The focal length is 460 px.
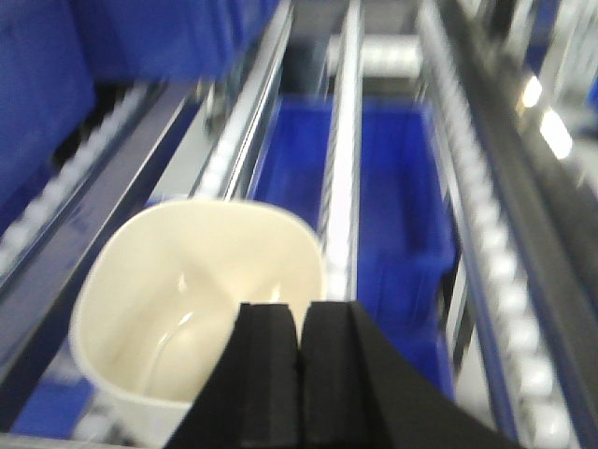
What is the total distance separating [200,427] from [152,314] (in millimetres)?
287

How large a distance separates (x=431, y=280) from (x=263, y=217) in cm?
56.0

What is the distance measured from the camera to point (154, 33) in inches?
23.29

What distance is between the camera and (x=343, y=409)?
0.079 meters

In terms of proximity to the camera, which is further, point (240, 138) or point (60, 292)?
point (240, 138)

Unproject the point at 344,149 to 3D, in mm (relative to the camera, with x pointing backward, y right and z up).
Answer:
(-536, 54, 69)

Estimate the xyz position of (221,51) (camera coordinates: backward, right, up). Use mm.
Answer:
(-601, -97, 202)

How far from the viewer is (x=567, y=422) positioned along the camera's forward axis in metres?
0.293

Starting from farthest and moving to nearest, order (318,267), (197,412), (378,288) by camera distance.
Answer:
(378,288) > (318,267) > (197,412)

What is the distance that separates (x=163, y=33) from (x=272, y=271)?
1.299 ft

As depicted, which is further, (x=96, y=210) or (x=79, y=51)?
(x=79, y=51)

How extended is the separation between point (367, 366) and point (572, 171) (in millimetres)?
470

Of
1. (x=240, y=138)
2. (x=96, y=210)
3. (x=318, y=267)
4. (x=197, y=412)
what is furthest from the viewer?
(x=240, y=138)

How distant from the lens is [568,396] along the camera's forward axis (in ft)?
0.996

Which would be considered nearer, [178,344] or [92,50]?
[178,344]

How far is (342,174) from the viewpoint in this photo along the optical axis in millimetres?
495

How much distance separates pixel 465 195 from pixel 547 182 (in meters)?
0.076

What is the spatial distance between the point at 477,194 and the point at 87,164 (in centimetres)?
42.2

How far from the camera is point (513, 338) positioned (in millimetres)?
349

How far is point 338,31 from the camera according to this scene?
0.914 meters

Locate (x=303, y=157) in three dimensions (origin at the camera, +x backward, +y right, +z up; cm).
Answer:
(-113.3, 1.4, 12.5)

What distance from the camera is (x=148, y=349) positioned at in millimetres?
339

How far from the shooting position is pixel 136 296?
1.052ft
